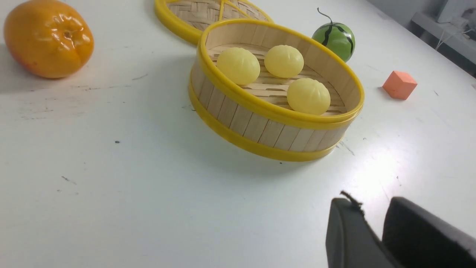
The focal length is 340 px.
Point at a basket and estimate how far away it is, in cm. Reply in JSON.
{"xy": [247, 112], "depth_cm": 35.4}
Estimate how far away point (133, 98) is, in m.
0.388
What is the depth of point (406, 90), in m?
0.589
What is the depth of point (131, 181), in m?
0.306
